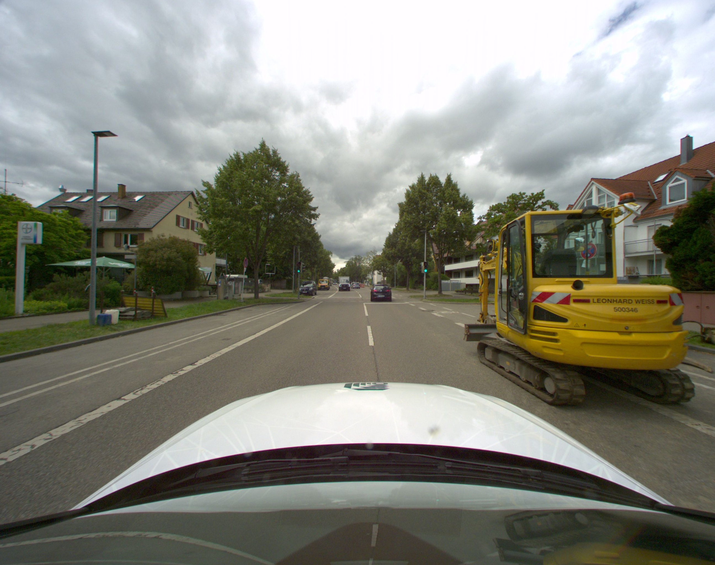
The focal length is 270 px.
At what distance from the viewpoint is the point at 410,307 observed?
1671 centimetres

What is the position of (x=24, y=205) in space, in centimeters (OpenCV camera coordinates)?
(-2472, -541, 1957)

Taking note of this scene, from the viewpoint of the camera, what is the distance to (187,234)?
31.2m

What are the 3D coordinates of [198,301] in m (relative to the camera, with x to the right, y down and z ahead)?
(-11.11, 1.39, 18.11)

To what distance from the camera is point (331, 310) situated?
14.8 metres

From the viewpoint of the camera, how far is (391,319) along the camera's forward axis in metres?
11.3

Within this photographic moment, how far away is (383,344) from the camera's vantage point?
6.65 metres

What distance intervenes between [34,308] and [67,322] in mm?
3840

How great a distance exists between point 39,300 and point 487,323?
17859 mm

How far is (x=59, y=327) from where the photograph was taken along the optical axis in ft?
26.3

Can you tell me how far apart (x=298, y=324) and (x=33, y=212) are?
992 inches

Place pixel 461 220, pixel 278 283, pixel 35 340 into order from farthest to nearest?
pixel 278 283 → pixel 461 220 → pixel 35 340

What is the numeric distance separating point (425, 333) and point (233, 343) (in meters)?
5.31

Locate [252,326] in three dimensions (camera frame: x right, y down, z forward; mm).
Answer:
(-3922, 1611, 9548)

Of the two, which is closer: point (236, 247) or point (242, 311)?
point (242, 311)

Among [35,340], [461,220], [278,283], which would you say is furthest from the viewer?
[278,283]

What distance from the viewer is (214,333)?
8.14 meters

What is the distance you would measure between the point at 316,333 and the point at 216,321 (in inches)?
206

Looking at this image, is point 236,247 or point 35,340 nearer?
point 35,340

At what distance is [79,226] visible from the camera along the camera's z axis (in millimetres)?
24492

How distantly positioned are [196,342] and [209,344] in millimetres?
550

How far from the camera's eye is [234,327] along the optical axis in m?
9.35
